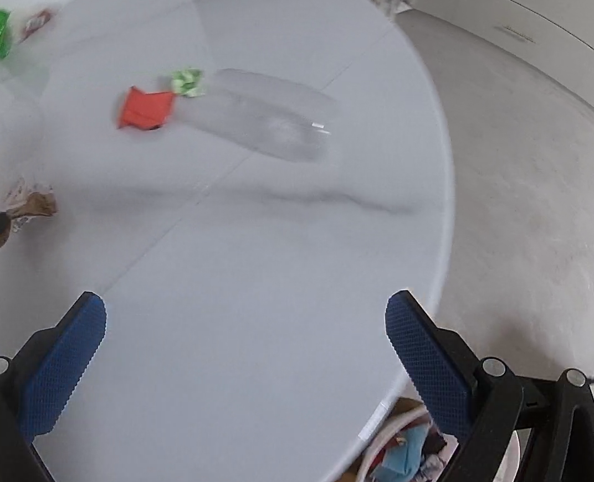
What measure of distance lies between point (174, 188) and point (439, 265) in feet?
0.82

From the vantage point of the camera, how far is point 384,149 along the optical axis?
310 millimetres

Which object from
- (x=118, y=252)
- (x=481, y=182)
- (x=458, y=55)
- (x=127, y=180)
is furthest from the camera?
(x=458, y=55)

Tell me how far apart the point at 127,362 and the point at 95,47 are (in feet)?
1.72

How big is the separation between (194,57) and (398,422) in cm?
57.3

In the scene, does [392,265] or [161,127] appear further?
[161,127]

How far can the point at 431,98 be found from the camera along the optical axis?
1.090 ft

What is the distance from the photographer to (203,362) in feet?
0.80

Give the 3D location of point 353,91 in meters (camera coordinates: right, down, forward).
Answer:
(0.065, -0.159, 0.343)

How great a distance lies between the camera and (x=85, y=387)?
0.773ft

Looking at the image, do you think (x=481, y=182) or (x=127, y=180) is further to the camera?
(x=481, y=182)

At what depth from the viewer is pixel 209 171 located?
1.029 ft

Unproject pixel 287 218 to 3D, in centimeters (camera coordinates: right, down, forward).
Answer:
(-0.8, -1.9, 28.8)

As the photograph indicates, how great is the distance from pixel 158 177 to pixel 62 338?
10.49 inches

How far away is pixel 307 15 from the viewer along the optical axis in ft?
1.35

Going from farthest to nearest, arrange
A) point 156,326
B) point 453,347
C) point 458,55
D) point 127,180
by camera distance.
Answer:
point 458,55 > point 127,180 > point 156,326 > point 453,347

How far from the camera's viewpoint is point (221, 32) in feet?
1.35

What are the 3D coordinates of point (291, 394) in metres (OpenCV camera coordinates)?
(-0.001, 0.112, 0.232)

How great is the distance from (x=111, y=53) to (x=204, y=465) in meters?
0.57

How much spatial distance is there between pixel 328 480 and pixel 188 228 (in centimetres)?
24.0

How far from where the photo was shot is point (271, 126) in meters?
0.33

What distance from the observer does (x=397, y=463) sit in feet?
1.67

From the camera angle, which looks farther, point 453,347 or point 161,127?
point 161,127
